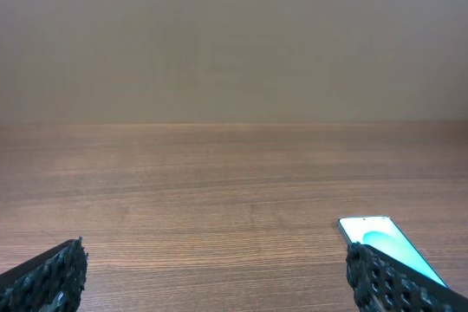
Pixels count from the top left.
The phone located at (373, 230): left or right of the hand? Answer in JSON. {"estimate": "right"}
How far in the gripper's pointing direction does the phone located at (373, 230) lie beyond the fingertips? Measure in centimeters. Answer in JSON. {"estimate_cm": 19.4}
